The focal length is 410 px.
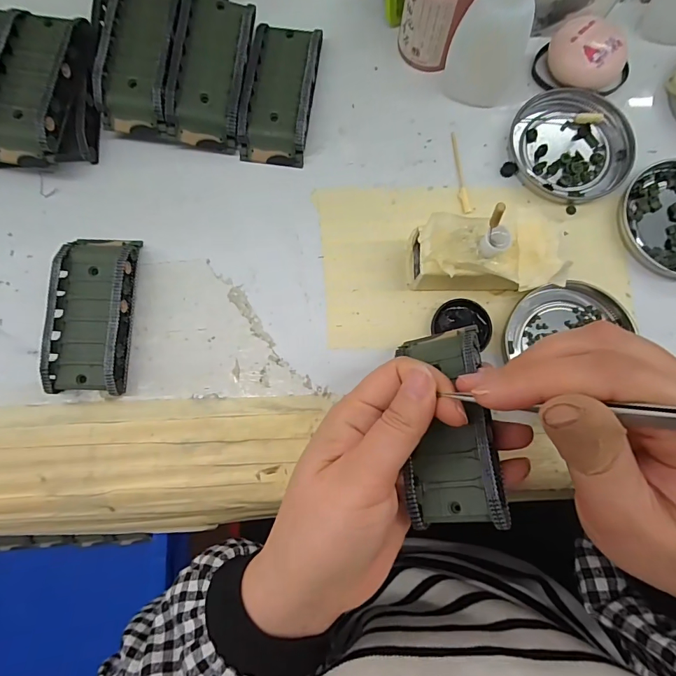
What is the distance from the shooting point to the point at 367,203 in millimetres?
271

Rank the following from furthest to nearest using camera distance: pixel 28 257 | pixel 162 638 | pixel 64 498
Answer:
pixel 28 257
pixel 64 498
pixel 162 638

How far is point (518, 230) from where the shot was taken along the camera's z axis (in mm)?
231

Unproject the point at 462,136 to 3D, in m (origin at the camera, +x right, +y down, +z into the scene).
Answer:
(0.085, -0.138, 0.277)

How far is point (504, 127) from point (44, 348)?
0.326 meters

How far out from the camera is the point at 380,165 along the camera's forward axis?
275 mm

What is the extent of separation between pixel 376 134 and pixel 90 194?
199 mm

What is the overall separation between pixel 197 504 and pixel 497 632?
0.173 metres

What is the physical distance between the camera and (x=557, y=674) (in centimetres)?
17.6

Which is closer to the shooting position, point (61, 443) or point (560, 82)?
point (61, 443)

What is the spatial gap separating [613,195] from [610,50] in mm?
91

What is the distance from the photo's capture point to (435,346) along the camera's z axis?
220mm

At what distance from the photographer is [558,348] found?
0.149 m

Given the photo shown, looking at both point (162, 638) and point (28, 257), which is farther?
point (28, 257)

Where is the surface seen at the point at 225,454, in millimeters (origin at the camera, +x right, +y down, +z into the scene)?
(-66, 68, 237)

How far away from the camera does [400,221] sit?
0.878 ft

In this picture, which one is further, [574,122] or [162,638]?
[574,122]

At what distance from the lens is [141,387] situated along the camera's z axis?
0.825 ft

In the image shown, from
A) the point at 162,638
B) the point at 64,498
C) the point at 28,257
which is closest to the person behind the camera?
the point at 162,638

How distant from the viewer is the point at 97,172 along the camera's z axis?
0.277 meters

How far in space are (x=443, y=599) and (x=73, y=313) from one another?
287mm

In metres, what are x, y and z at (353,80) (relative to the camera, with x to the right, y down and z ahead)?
(0.011, -0.181, 0.285)

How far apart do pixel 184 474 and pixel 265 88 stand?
0.252 metres
